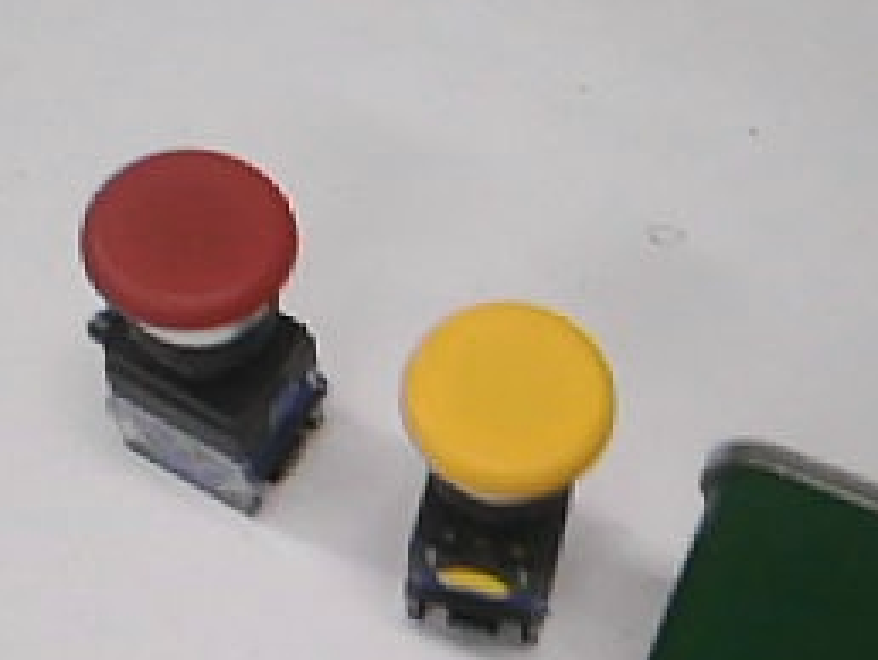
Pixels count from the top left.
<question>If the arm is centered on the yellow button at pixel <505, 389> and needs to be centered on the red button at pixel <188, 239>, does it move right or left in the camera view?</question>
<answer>Left.</answer>
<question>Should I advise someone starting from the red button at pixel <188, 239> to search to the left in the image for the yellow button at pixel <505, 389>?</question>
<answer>No.</answer>
